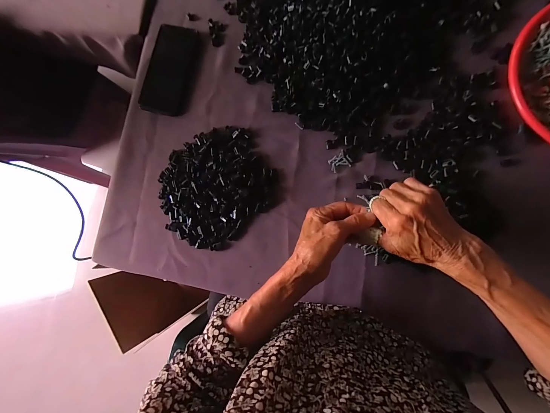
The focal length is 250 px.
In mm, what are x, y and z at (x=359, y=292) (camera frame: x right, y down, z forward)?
(124, 126, 367)

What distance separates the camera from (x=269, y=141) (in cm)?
41.3

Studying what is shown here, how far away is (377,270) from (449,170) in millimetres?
176

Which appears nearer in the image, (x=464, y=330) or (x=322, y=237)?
(x=322, y=237)

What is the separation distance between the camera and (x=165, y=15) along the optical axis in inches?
18.34

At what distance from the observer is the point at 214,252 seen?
0.406m

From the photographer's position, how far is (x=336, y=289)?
1.220 ft

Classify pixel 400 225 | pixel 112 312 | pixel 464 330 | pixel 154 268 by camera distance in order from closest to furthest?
pixel 400 225 < pixel 464 330 < pixel 154 268 < pixel 112 312

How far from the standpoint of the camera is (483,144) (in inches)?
14.10

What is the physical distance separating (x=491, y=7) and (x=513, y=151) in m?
0.223

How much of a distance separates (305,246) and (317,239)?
16 mm

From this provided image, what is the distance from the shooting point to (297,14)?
0.400m

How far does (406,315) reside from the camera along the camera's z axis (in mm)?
356

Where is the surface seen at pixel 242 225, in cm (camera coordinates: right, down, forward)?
(-5.2, 3.0, 40.2)

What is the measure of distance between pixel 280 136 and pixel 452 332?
0.375 meters

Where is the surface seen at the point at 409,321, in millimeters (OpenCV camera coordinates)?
(190, 163, 354)

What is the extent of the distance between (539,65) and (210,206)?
519mm

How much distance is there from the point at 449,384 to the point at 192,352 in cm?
33.4

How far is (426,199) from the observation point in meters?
0.276

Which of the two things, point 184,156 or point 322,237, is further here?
point 184,156

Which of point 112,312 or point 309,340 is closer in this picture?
point 309,340

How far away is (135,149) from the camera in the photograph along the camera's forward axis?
1.460 feet

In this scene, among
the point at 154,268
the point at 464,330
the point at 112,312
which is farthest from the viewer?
the point at 112,312
